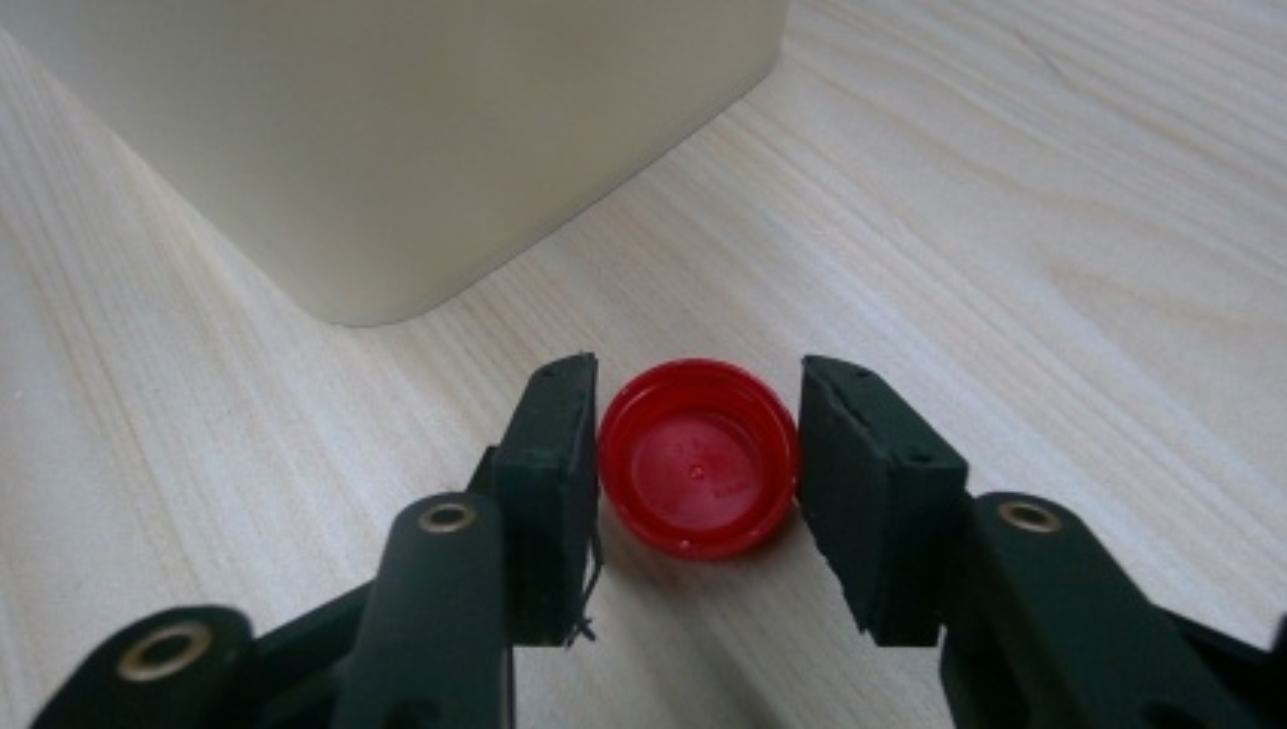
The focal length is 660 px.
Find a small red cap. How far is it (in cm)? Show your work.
Location: (699, 444)
Edges: (698, 359), (698, 557)
Size in pixels = 557 - 359 = 198 px
Actual size ≈ 3.0 cm
Distance from the camera = focal length · actual size / size in pixels = 660 · 3.0 / 198 = 10.0 cm
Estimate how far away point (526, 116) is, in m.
0.116
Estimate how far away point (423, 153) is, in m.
0.106
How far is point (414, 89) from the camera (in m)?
0.097
